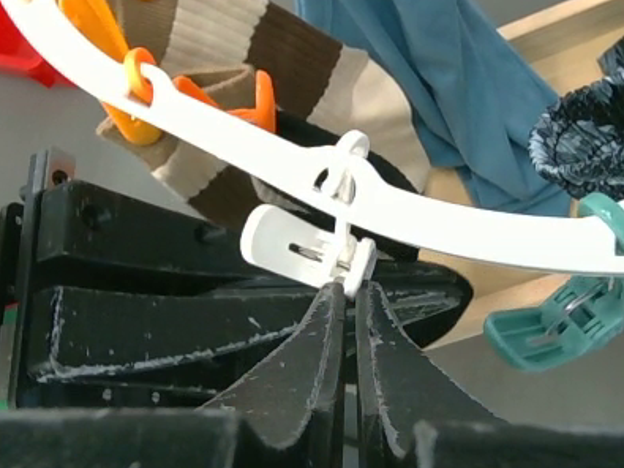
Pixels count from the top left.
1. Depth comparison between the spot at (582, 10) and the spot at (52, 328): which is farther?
The spot at (582, 10).
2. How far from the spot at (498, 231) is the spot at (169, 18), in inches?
About 6.7 inches.
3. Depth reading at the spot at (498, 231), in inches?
About 4.7 inches.
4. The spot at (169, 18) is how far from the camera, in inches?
About 9.3 inches.
